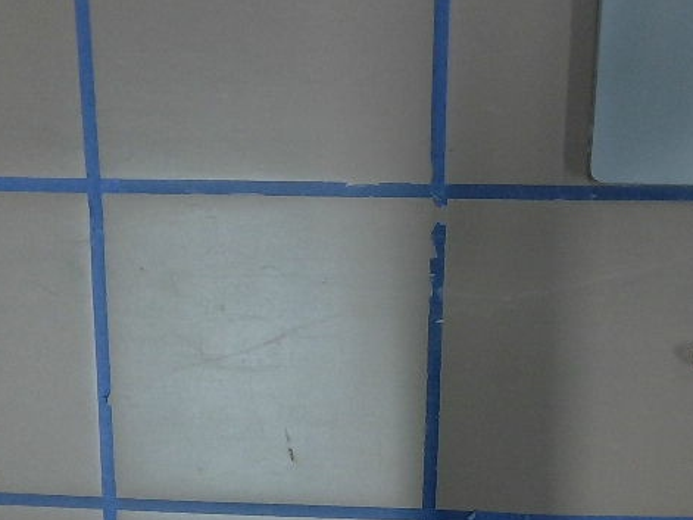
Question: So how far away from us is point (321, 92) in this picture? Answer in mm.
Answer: 467 mm

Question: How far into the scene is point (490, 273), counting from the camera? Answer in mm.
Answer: 477 mm

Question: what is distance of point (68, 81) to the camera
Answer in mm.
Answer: 473 mm

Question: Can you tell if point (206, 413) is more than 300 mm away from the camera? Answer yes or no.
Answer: yes

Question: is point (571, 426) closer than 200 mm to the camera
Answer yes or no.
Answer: no

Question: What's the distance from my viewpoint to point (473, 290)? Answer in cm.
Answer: 47.9 cm

